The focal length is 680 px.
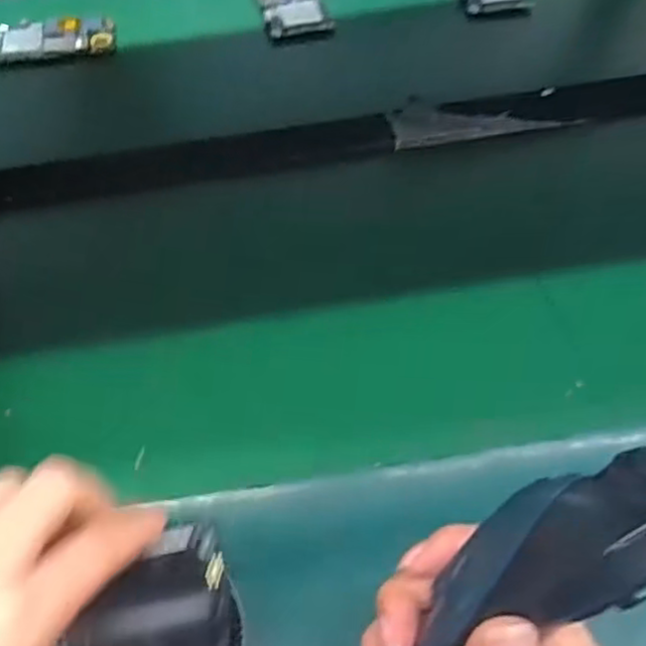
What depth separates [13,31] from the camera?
69.2cm

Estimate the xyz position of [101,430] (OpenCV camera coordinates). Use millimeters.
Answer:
(-156, 75, 449)

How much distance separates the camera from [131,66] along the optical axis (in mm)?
719

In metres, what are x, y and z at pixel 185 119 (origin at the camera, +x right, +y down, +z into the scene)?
(-0.155, -0.217, 0.752)

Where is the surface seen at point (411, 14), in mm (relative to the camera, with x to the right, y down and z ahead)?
(78, -308, 772)

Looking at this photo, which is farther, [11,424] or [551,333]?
[551,333]

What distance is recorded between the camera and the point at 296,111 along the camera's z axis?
0.779 m

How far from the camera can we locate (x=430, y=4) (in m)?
0.778

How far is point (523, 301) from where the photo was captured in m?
0.549

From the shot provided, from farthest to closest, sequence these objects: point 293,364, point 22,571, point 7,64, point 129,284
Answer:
point 7,64, point 129,284, point 293,364, point 22,571

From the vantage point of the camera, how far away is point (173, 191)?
606 millimetres

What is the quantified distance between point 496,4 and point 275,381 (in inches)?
20.20

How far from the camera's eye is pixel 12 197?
57.3 centimetres

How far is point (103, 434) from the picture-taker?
0.449m

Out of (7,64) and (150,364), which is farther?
(7,64)

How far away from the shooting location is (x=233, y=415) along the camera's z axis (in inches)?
18.73

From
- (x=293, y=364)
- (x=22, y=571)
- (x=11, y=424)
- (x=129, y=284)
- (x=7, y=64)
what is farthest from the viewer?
(x=7, y=64)

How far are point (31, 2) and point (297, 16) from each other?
29.5cm

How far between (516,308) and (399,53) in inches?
14.54

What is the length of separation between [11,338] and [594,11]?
0.904 meters

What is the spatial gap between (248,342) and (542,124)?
13.91 inches

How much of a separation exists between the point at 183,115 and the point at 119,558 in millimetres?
603

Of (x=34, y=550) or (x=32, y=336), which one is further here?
(x=32, y=336)
